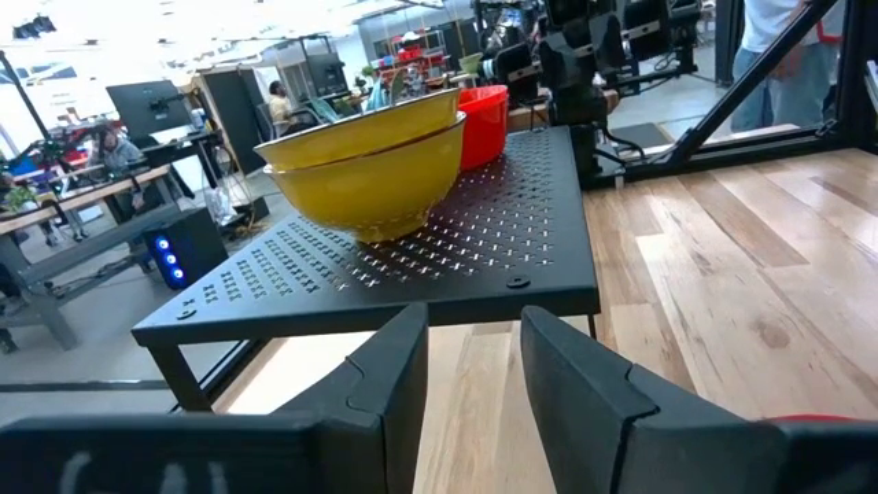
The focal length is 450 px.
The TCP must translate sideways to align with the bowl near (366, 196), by 5 centimetres to the left.
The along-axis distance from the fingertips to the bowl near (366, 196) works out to 13 centimetres.
